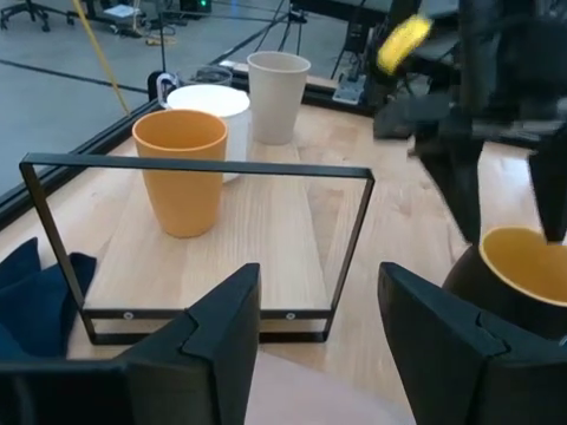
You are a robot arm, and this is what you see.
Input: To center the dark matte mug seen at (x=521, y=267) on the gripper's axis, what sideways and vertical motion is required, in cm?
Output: right by 19.9 and down by 10.3
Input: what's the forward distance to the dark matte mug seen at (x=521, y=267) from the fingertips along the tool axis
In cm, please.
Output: 20.7
